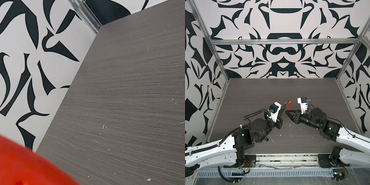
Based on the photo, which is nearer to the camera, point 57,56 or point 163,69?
point 163,69

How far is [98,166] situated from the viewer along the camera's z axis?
0.45m

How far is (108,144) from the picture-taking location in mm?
466

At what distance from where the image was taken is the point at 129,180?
381 mm

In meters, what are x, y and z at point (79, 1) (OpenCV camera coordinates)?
(-0.058, -0.308, 0.819)

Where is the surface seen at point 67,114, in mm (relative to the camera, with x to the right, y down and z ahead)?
(-84, 68, 654)

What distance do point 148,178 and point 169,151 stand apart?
5.6 centimetres

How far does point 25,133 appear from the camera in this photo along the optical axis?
698mm

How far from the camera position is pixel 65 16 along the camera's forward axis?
0.81 m

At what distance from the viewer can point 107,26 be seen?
2.644ft

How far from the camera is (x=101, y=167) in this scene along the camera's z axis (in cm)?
44.0

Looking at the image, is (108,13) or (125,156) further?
(108,13)

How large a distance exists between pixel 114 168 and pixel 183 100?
17.6 cm

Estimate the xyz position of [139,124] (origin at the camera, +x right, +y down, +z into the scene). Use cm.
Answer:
(9.4, 6.6, 44.4)

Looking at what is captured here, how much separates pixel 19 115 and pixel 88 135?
0.29 metres

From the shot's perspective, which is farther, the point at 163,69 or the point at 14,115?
the point at 14,115

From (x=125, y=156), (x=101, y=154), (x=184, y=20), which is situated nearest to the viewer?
(x=125, y=156)

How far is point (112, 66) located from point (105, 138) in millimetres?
233

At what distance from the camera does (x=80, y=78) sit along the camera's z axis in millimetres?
728

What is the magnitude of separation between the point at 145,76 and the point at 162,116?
12.8 centimetres

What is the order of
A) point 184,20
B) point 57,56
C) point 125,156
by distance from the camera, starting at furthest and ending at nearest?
point 57,56, point 184,20, point 125,156

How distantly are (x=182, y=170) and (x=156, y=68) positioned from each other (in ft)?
0.79

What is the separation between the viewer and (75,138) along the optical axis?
553mm
